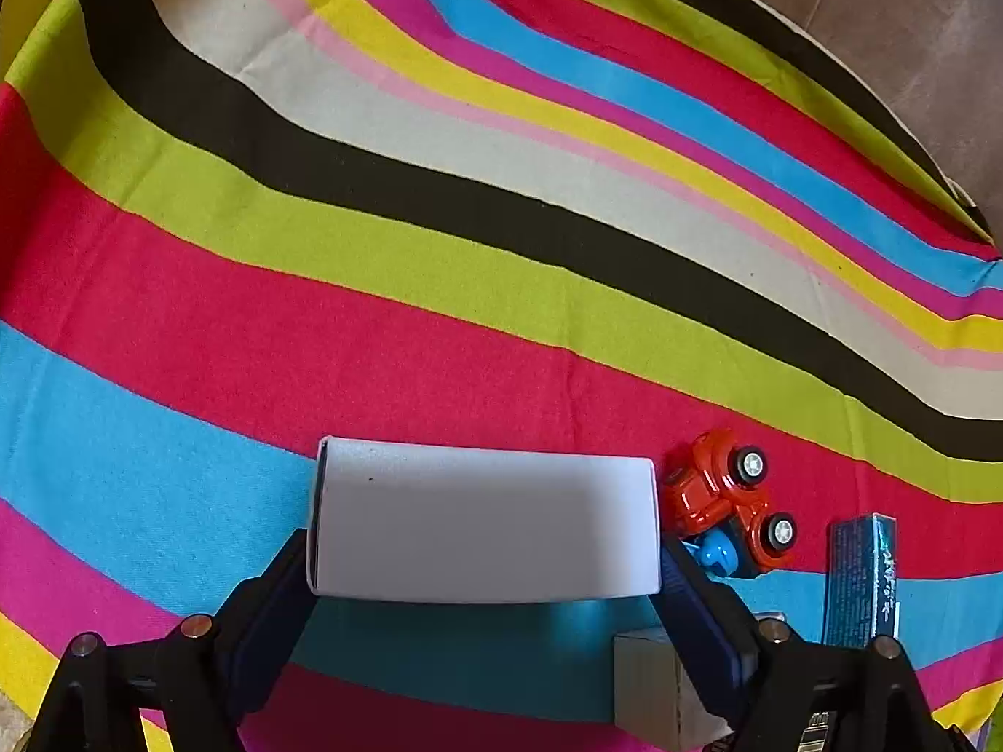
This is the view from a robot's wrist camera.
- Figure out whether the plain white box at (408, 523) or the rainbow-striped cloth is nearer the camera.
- The plain white box.
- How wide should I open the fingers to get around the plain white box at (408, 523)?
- About 3.4 cm.
